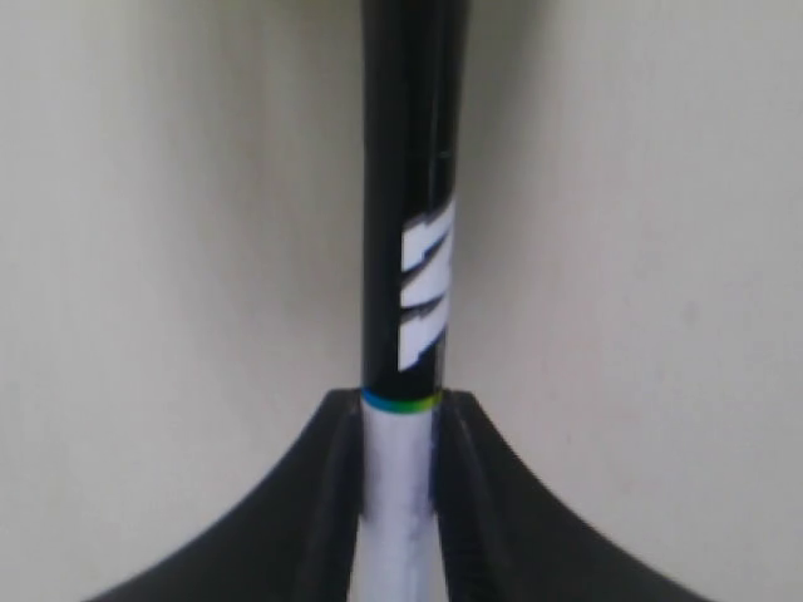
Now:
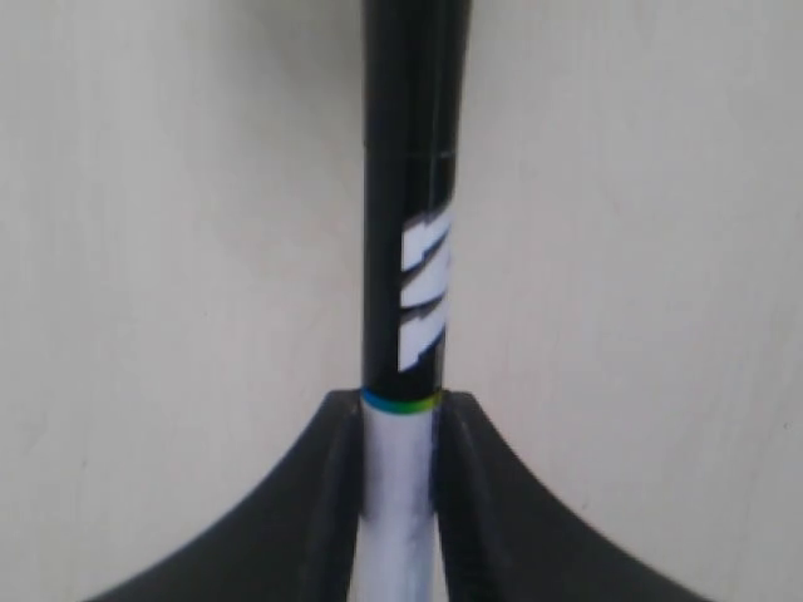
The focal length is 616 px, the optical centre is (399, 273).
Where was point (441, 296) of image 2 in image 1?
moved
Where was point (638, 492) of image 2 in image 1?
[775, 285]
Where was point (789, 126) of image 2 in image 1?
out of view
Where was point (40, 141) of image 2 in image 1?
out of view
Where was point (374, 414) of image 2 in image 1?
moved
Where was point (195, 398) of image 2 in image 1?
[142, 134]
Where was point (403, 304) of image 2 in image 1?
moved
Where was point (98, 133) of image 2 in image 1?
out of view
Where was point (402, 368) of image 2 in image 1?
moved
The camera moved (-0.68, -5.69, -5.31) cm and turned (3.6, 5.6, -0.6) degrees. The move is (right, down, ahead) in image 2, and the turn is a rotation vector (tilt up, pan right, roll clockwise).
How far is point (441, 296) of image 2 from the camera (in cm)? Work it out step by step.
In image 1: it moved, so can't triangulate
Depth ≈ 9.6 cm
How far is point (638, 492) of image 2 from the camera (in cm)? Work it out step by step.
In image 1: (775, 285)
Lens distortion: small
Corrected for the turn = (775, 285) rotated by (-3.6, -5.6, 0.6) degrees = (697, 326)
Disparity in y = 326 − 492 = -166 px
Pixels from centre = 326 − 273 = 53 px
Depth = (focal length × move down − pixels from centre × move ahead) / disparity = (616 × (-5.69) − 53 × (-5.31)) / (-166) = (-3505.04 − (-281.43)) / (-166) = -3223.61 / (-166) = 19.4 cm
